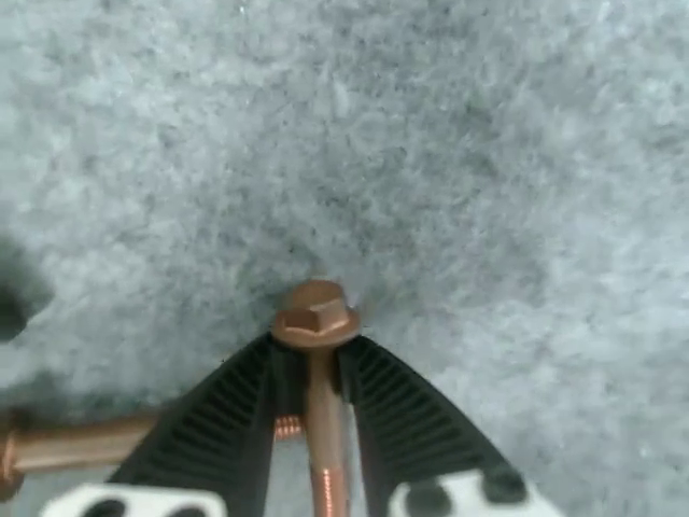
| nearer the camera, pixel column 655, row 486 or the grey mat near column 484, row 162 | the grey mat near column 484, row 162 |
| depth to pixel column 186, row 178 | 109 mm |
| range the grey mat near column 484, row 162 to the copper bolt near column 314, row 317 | 58 mm |
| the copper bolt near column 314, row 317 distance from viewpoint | 105 mm |
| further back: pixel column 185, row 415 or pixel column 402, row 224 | pixel column 402, row 224 |
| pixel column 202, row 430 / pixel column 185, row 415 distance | 5 mm |
